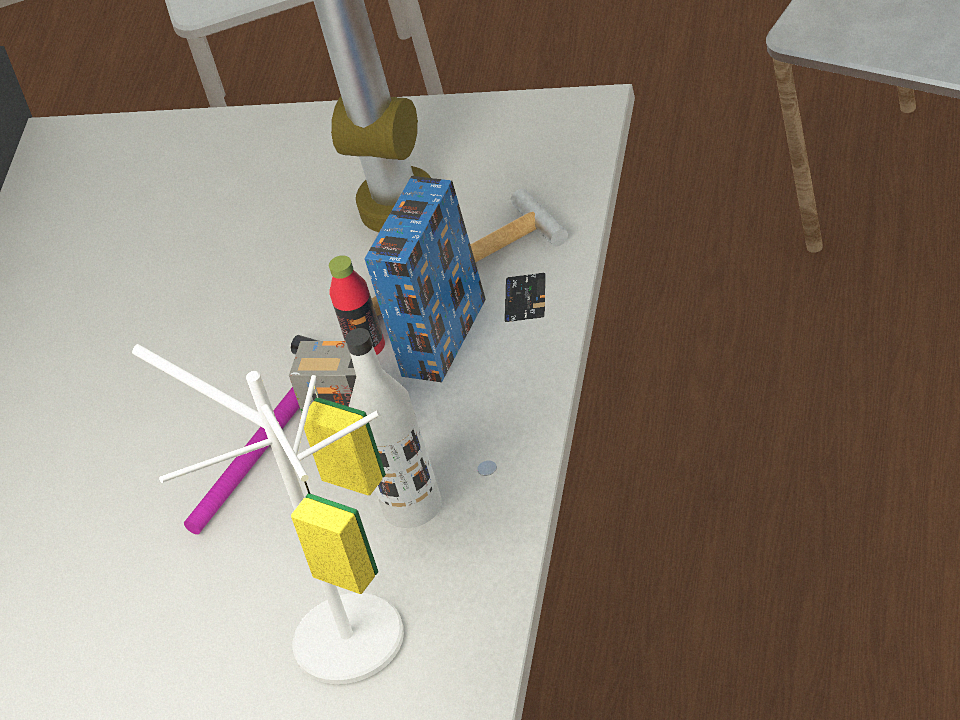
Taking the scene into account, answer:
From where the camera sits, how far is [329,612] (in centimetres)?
379.2

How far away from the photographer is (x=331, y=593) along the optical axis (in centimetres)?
369.7

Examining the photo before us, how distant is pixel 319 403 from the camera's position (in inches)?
143.32

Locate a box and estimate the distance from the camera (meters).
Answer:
[425, 278], 3.969 meters

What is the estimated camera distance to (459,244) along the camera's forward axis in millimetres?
4052

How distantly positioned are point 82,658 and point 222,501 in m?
0.279

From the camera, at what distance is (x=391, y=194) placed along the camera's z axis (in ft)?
13.980

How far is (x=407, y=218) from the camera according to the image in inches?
156.28

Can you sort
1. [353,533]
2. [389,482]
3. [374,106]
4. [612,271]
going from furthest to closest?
[612,271] → [374,106] → [389,482] → [353,533]

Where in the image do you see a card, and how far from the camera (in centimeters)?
[525, 297], 413.9 centimeters

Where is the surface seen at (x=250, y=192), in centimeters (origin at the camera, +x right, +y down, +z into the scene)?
(-32.6, -23.8, 441.3)

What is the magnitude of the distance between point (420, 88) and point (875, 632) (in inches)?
64.97

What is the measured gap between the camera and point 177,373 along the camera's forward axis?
3532 millimetres

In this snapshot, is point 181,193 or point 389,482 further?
point 181,193

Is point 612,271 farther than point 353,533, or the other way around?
point 612,271

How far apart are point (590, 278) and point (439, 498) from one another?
0.424m

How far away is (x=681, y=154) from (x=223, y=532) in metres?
1.888

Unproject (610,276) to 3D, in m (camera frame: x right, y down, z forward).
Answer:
(0.227, -0.145, 5.411)

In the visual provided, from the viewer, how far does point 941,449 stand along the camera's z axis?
4.965 m
